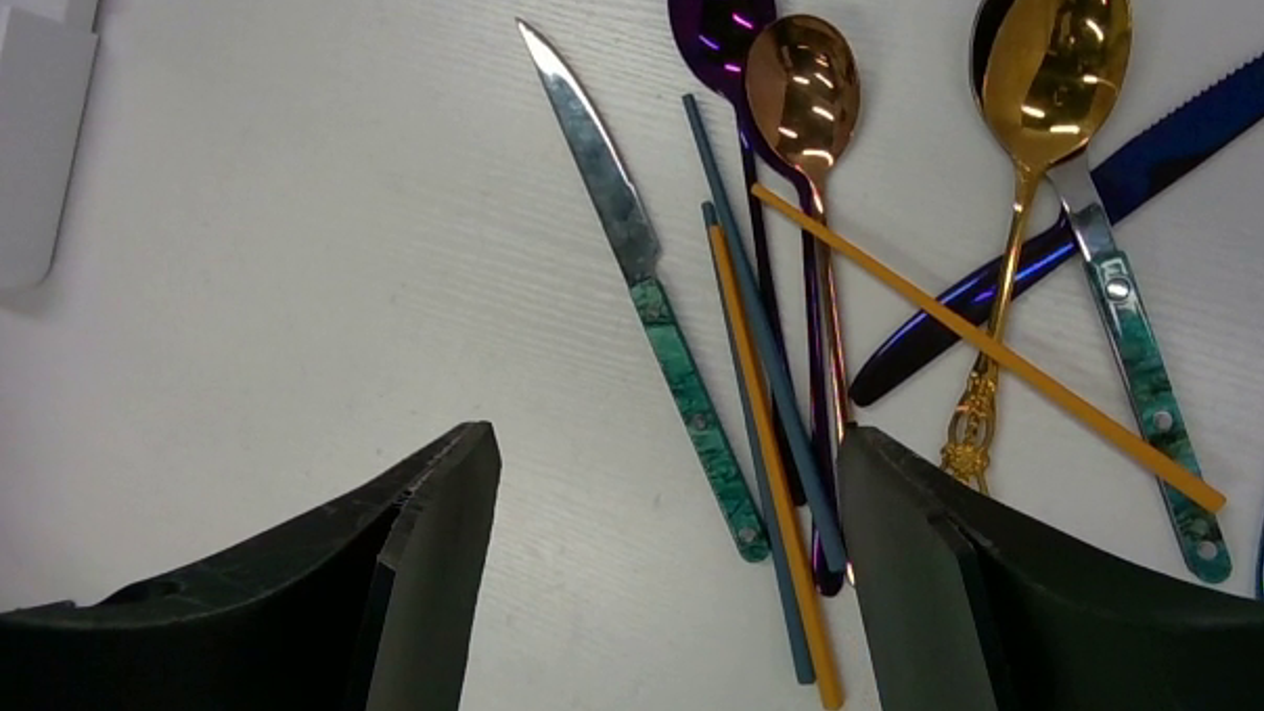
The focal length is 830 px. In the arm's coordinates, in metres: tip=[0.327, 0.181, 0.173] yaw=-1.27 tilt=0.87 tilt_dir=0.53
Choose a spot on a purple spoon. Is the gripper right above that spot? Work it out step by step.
Purple spoon: at (723, 1)
Where the gripper would land: (781, 375)
Gap right in the picture ~ -0.018 m
Gap up in the picture ~ 0.133 m
Picture right, in the arm's axes = (cos(yaw), sin(yaw)) = (cos(-1.27), sin(-1.27)) = (0.296, -0.955)
Picture up, in the arm's axes = (-sin(yaw), cos(yaw)) = (0.955, 0.296)
Move = gap right * picture right + gap up * picture up = -0.018 * (0.296, -0.955) + 0.133 * (0.955, 0.296) = (0.122, 0.057) m
Target = tip + move = (0.327, 0.181) + (0.122, 0.057) = (0.449, 0.238) m
Distance to move = sqrt(0.122**2 + 0.057**2) = 0.135 m
Lined up (within 0.02 m)? 0.135 >= 0.02, so no
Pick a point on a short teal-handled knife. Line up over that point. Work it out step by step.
Short teal-handled knife: at (607, 178)
Where the gripper would land: (781, 375)
Gap right in the picture ~ -0.068 m
Gap up in the picture ~ 0.075 m
Picture right, in the arm's axes = (cos(yaw), sin(yaw)) = (cos(-1.27), sin(-1.27)) = (0.296, -0.955)
Picture up, in the arm's axes = (-sin(yaw), cos(yaw)) = (0.955, 0.296)
Move = gap right * picture right + gap up * picture up = -0.068 * (0.296, -0.955) + 0.075 * (0.955, 0.296) = (0.051, 0.087) m
Target = tip + move = (0.327, 0.181) + (0.051, 0.087) = (0.378, 0.268) m
Distance to move = sqrt(0.051**2 + 0.087**2) = 0.101 m
Lined up before moving (within 0.02 m)? 0.101 >= 0.02, so no
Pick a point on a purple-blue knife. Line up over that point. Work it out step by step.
Purple-blue knife: at (1221, 111)
Where the gripper would land: (781, 375)
Gap right in the picture ~ 0.144 m
Gap up in the picture ~ 0.088 m
Picture right, in the arm's axes = (cos(yaw), sin(yaw)) = (cos(-1.27), sin(-1.27)) = (0.296, -0.955)
Picture up, in the arm's axes = (-sin(yaw), cos(yaw)) = (0.955, 0.296)
Move = gap right * picture right + gap up * picture up = 0.144 * (0.296, -0.955) + 0.088 * (0.955, 0.296) = (0.127, -0.111) m
Target = tip + move = (0.327, 0.181) + (0.127, -0.111) = (0.454, 0.070) m
Distance to move = sqrt(0.127**2 + (-0.111)**2) = 0.169 m
Lined up before moving (within 0.02 m)? 0.169 >= 0.02, so no
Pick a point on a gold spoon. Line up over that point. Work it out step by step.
Gold spoon: at (1057, 63)
Where the gripper would land: (781, 375)
Gap right in the picture ~ 0.090 m
Gap up in the picture ~ 0.102 m
Picture right, in the arm's axes = (cos(yaw), sin(yaw)) = (cos(-1.27), sin(-1.27)) = (0.296, -0.955)
Picture up, in the arm's axes = (-sin(yaw), cos(yaw)) = (0.955, 0.296)
Move = gap right * picture right + gap up * picture up = 0.090 * (0.296, -0.955) + 0.102 * (0.955, 0.296) = (0.124, -0.056) m
Target = tip + move = (0.327, 0.181) + (0.124, -0.056) = (0.451, 0.125) m
Distance to move = sqrt(0.124**2 + (-0.056)**2) = 0.136 m
Lined up before moving (within 0.02 m)? 0.136 >= 0.02, so no
